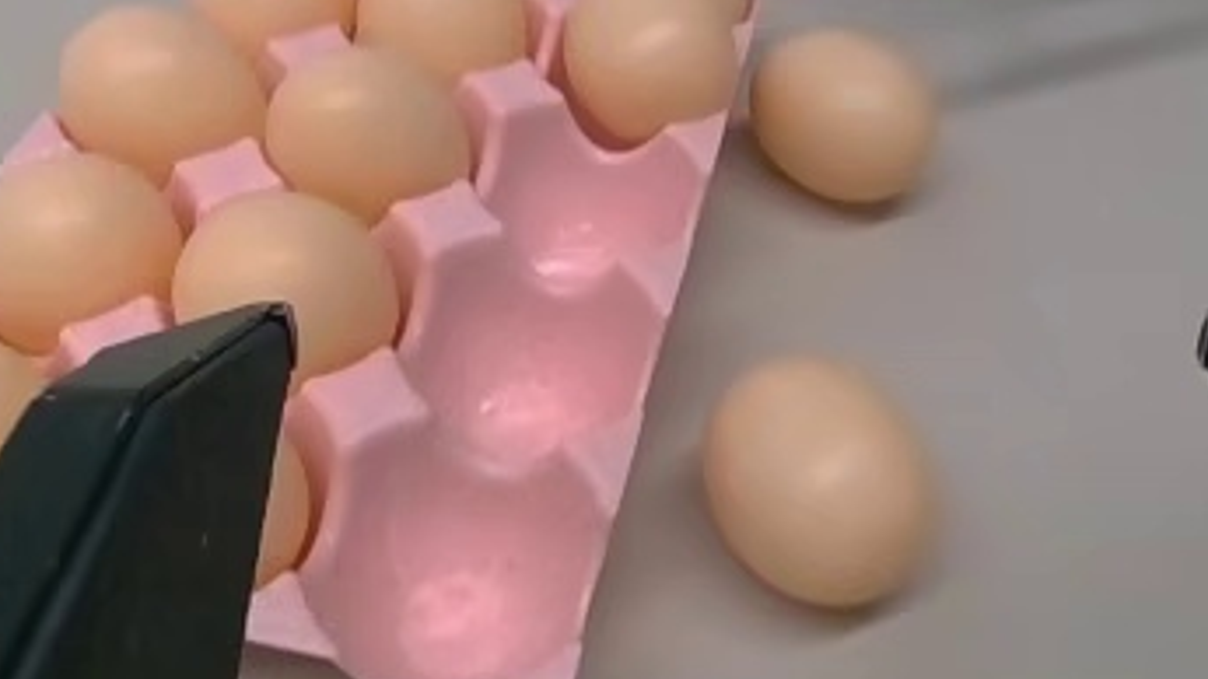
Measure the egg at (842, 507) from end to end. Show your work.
Physical size ≈ 4.4 cm
Opposite edges: (727, 392), (910, 576)
Size in the image = √((910 - 727)² + (576 - 392)²) = 260 px
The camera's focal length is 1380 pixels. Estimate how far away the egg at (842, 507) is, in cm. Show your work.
Depth = focal length × physical size / size in the image = 1380 × 4.4 / 260 = 23.4 cm
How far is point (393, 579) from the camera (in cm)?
22.4
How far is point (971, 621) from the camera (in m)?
0.241
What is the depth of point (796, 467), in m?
0.230
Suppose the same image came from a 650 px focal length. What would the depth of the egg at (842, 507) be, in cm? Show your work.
Depth = focal length × physical size / size in the image = 650 × 4.4 / 260 = 11.0 cm
